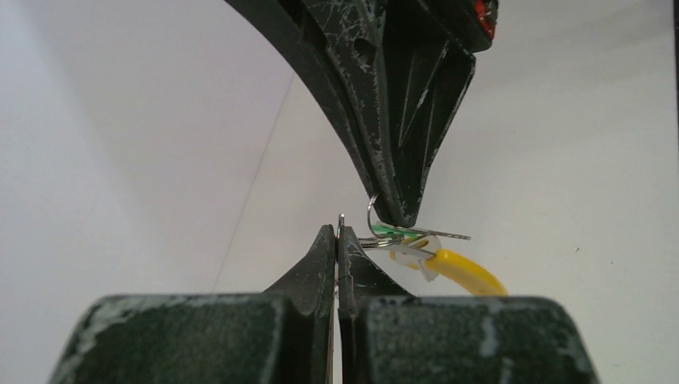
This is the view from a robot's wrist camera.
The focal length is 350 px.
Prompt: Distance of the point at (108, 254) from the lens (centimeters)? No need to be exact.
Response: Approximately 59 centimeters.

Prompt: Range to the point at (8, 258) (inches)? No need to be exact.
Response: Somewhere near 20 inches.

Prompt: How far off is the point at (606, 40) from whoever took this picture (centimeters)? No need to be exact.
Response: 38 centimeters from the camera.

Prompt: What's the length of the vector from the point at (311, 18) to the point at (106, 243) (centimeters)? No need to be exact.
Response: Around 63 centimeters.

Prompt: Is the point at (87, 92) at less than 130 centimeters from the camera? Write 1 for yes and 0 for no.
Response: 1

